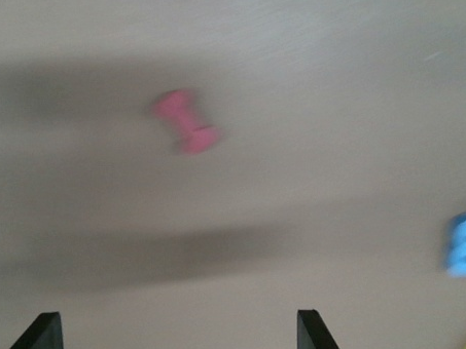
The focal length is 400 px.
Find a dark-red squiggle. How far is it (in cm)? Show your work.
Position in the image: (185, 120)
Endpoints: (166, 93), (206, 149)
Apparent span = √((206 - 166)² + (149 - 93)²) = 69 px
Actual span ≈ 3.5 cm
Depth = focal length · actual span / apparent span = 400 · 3.5 / 69 = 20.3 cm
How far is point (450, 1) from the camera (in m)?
0.198
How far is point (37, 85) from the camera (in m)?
0.194
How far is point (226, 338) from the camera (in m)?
0.242
